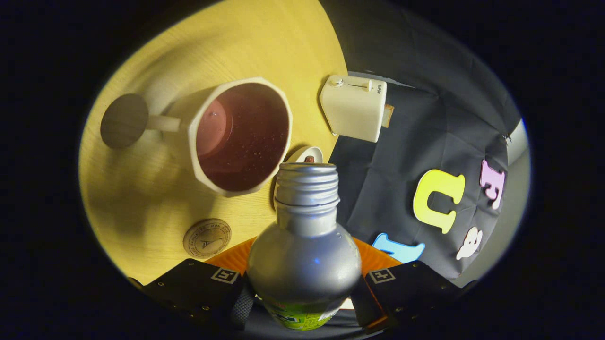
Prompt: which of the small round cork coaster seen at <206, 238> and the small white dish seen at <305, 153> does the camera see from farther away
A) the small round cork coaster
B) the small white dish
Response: B)

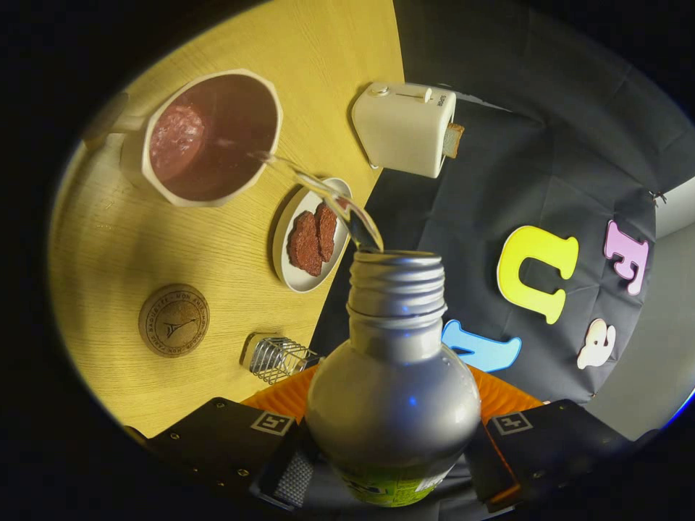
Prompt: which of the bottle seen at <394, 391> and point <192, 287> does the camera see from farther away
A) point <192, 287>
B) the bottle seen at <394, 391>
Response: A)

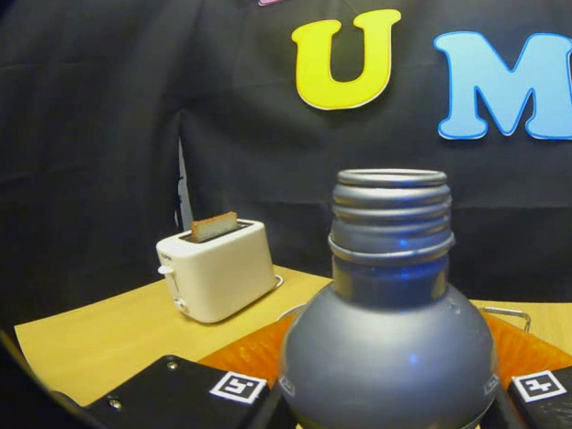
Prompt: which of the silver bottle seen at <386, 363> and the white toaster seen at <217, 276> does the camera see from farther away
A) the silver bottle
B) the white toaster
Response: B)

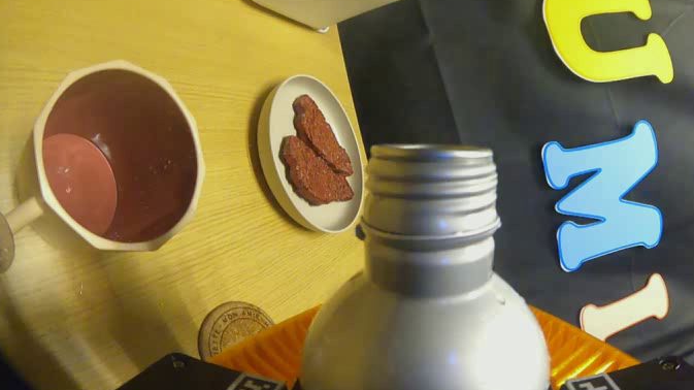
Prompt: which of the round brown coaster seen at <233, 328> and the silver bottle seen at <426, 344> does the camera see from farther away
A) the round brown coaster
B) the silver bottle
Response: A)

